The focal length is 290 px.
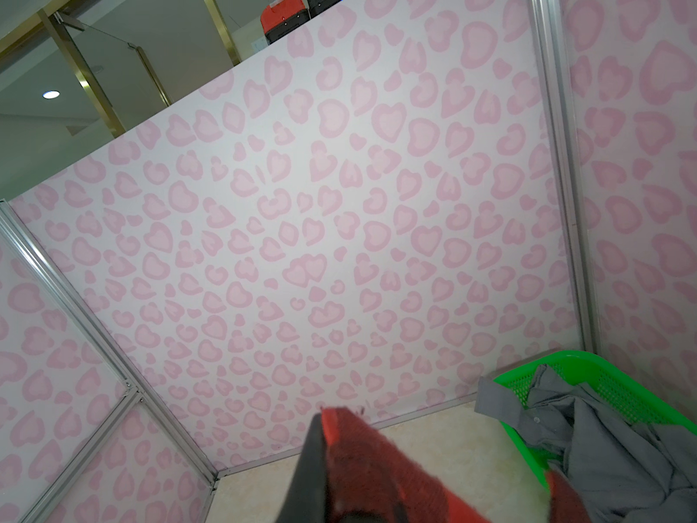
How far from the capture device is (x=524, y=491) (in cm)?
62.1

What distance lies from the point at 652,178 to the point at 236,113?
750mm

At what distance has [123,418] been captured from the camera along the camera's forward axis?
0.754 m

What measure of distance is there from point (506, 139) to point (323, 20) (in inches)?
16.98

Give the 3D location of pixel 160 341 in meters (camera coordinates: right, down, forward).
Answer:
(-0.536, 0.215, 0.795)

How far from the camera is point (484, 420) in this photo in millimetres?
772

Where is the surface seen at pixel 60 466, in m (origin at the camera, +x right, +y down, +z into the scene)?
(-0.646, 0.430, 0.605)

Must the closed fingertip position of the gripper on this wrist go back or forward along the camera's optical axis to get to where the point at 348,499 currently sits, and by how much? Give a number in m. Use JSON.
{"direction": "back", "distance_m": 0.033}

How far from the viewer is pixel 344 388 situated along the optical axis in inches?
33.90

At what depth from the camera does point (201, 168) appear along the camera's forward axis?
649 millimetres

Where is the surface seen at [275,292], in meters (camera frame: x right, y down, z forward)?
(-0.196, 0.078, 0.758)

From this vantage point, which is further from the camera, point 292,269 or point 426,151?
point 292,269

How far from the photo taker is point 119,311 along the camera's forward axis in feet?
2.485

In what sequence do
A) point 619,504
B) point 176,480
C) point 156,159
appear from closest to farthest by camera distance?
1. point 619,504
2. point 156,159
3. point 176,480

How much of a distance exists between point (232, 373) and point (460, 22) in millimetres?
952

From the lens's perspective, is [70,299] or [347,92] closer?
[347,92]

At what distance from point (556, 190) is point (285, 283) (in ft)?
2.146

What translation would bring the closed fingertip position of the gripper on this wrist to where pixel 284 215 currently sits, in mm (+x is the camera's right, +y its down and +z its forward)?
(-147, -153, 599)

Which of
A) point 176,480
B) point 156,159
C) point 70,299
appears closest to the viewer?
point 156,159

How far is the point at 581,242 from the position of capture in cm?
68.8

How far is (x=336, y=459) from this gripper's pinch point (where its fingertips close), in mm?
24

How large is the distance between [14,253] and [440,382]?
113.7 centimetres

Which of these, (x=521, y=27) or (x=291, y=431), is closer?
(x=521, y=27)

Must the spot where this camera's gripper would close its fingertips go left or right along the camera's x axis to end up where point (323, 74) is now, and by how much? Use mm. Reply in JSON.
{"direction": "left", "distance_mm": 45}

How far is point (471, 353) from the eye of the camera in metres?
0.823

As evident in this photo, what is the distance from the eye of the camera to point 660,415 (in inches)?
22.51

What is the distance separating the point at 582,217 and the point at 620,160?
0.487 feet
